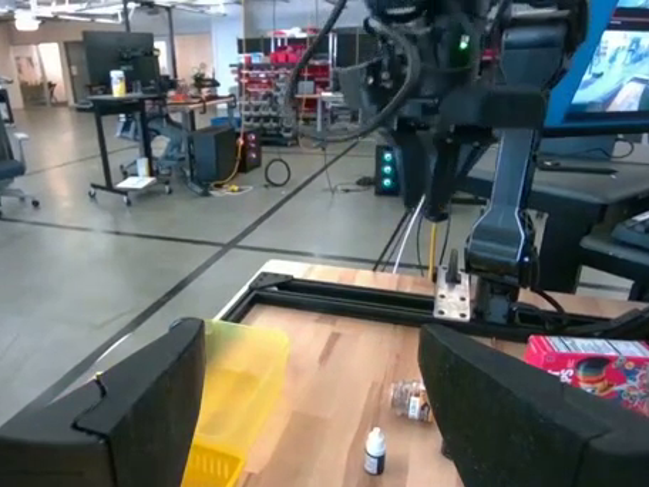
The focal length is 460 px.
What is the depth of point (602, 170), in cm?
92.5
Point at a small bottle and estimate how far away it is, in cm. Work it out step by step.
Position in the image: (373, 464)
Edges: (375, 427), (375, 474)
Size in pixels = 474 - 427 = 47 px
Real size ≈ 4.5 cm
Distance from the camera = focal length × real size / size in pixels = 460 × 4.5 / 47 = 44.0 cm
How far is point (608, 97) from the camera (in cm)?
82.8
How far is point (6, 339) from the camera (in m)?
2.251
